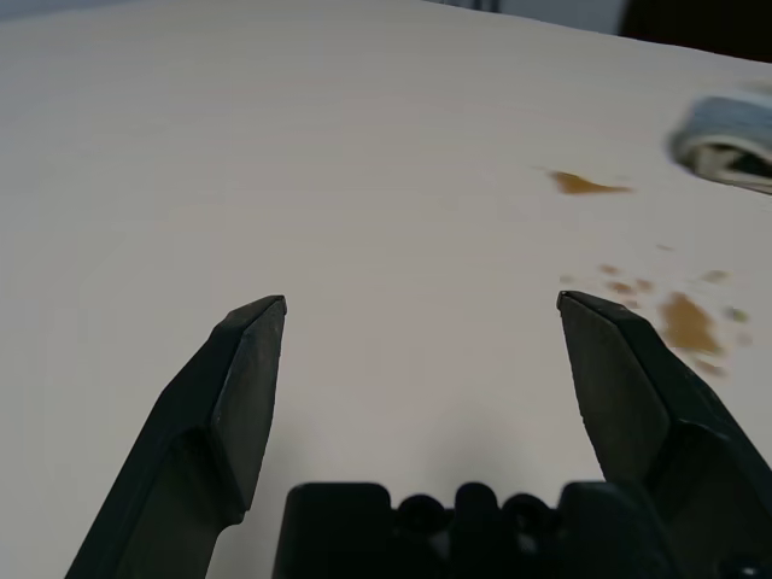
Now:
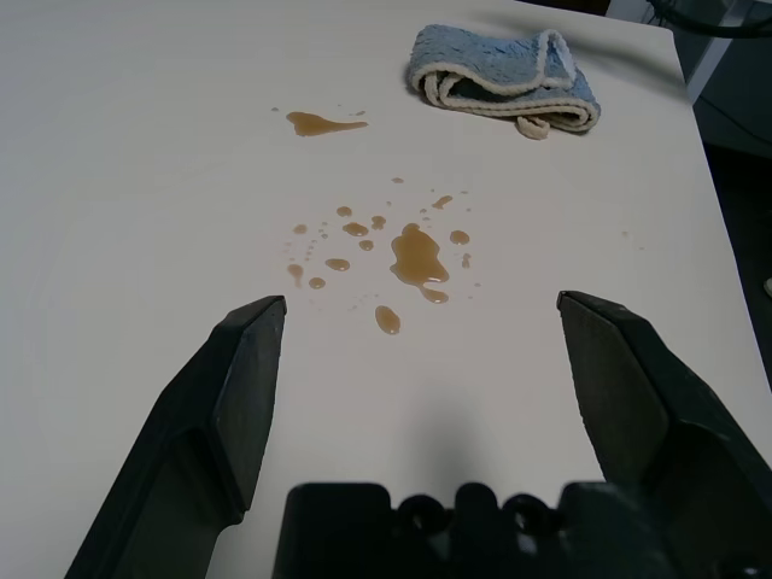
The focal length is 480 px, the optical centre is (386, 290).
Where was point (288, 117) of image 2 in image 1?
[551, 176]
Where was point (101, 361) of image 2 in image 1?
[395, 359]
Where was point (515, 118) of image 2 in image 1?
out of view
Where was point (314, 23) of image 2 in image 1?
[576, 91]
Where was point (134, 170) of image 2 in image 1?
[420, 207]
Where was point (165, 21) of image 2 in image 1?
[445, 85]
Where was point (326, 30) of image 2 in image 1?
[588, 98]
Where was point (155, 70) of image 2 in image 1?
[436, 126]
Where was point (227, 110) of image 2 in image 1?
[496, 164]
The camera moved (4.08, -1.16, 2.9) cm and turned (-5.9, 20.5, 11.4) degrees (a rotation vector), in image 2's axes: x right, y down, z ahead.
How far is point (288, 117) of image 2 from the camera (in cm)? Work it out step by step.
In image 1: (551, 176)
Lens distortion: small
Corrected for the turn = (551, 176) rotated by (5.9, -20.5, -11.4) degrees = (347, 116)
Disparity in x = 347 − 288 = 59 px
Pixels from centre = 347 − 386 = -39 px
Depth = (focal length × move right − pixels from centre × move ahead) ÷ disparity = (480 × 4.08 − (-39) × 2.9) ÷ 59 = (1958.4 − (-113.1)) ÷ 59 = 2071.5 ÷ 59 = 35.1 cm
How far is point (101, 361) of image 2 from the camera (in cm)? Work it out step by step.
In image 1: (395, 359)
Lens distortion: small
Corrected for the turn = (395, 359) rotated by (5.9, -20.5, -11.4) degrees = (228, 326)
Disparity in x = 228 − 101 = 127 px
Pixels from centre = 228 − 386 = -158 px
Depth = (focal length × move right − pixels from centre × move ahead) ÷ disparity = (480 × 4.08 − (-158) × 2.9) ÷ 127 = (1958.4 − (-458.2)) ÷ 127 = 2416.6 ÷ 127 = 19.0 cm
